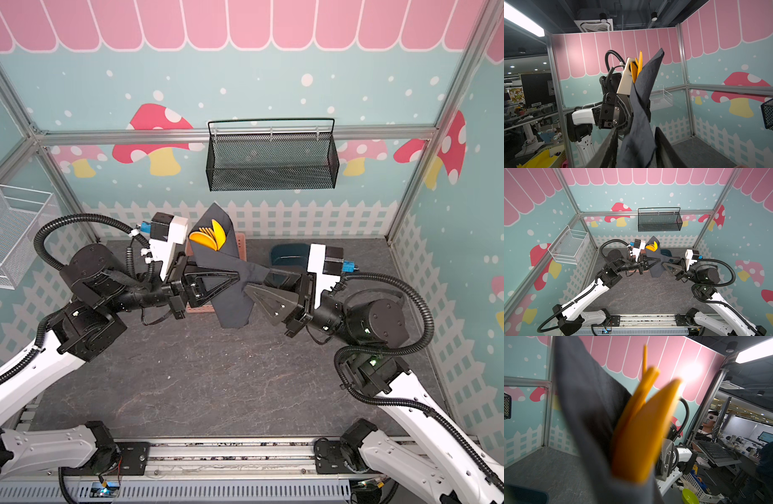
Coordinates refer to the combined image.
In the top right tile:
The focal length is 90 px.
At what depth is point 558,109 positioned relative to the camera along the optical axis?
2.106ft

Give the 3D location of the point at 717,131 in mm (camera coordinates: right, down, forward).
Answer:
(573, 336, 662)

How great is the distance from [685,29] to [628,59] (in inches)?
33.50

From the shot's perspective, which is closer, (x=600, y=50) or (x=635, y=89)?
(x=635, y=89)

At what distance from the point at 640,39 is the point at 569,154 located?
37.53 inches

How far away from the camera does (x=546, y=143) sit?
3.412ft

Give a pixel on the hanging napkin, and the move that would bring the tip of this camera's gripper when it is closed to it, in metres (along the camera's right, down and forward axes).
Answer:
(644,101), offset (0.010, -0.028, 0.011)

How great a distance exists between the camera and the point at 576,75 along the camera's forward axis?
0.694 meters

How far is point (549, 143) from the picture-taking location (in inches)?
40.65

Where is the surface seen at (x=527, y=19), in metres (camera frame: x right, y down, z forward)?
(-0.509, -0.270, 0.438)

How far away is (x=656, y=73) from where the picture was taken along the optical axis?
10.5 centimetres

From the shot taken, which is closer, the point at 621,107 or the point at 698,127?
the point at 621,107

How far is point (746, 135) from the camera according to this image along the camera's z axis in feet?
1.670

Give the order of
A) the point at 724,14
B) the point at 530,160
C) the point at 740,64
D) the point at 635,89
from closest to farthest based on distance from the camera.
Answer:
the point at 635,89, the point at 740,64, the point at 724,14, the point at 530,160

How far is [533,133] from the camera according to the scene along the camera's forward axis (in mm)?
990

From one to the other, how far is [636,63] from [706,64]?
0.707 metres

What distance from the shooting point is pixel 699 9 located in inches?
26.33

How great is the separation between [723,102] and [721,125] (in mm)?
153
